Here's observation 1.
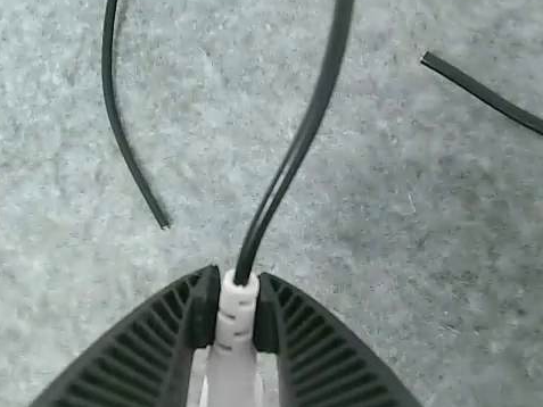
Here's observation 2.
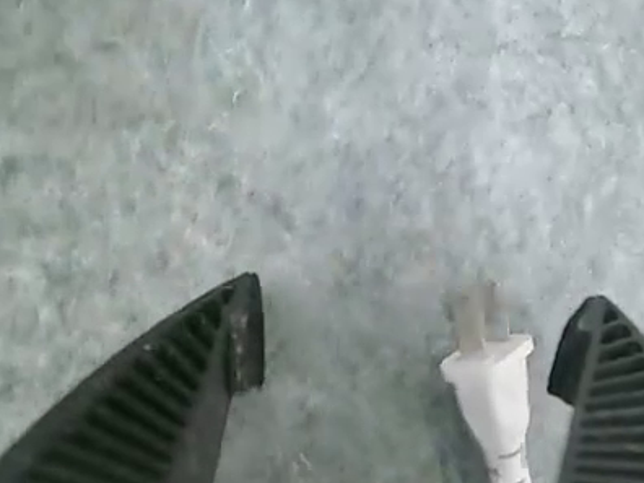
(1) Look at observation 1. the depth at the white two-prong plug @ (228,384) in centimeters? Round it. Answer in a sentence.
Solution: Relative to the camera, the white two-prong plug @ (228,384) sits at a depth of 13 cm.
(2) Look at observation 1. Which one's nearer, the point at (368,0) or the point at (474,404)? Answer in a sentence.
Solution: Between the point at (368,0) and the point at (474,404), the one that comes first in depth is the point at (474,404).
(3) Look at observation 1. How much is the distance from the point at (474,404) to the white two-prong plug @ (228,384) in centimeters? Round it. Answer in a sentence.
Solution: The straight-line distance between the point at (474,404) and the white two-prong plug @ (228,384) is 10 cm.
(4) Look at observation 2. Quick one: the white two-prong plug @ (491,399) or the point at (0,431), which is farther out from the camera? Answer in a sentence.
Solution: Of the pair the point at (0,431) and the white two-prong plug @ (491,399), the one farther out is the white two-prong plug @ (491,399).
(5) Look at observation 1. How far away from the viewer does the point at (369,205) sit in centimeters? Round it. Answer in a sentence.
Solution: The point at (369,205) sits 20 cm from the camera.
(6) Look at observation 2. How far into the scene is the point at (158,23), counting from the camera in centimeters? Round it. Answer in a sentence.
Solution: The depth of the point at (158,23) is 15 cm.
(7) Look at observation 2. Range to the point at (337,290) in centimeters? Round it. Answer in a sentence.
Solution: The estimated depth of the point at (337,290) from the camera is 17 cm.
